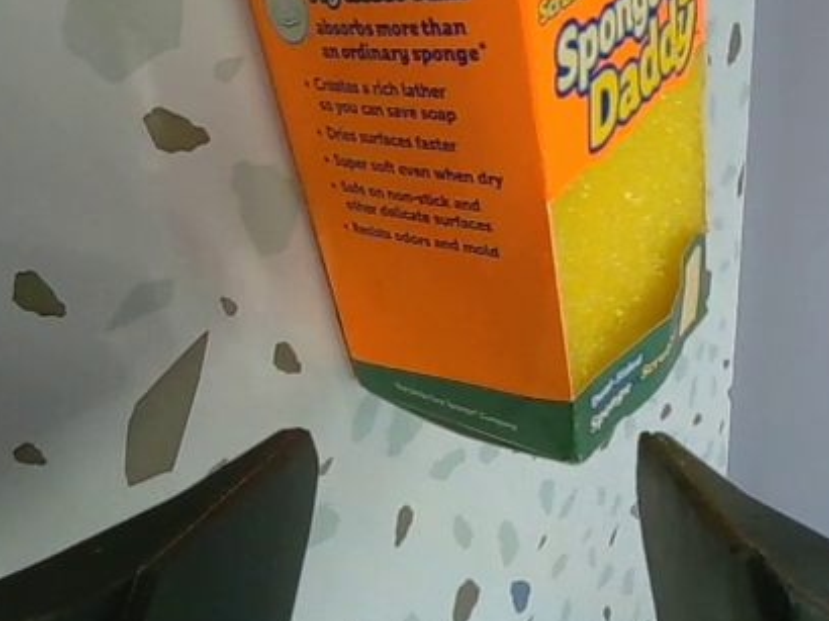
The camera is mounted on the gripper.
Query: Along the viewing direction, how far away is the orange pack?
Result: 126 mm
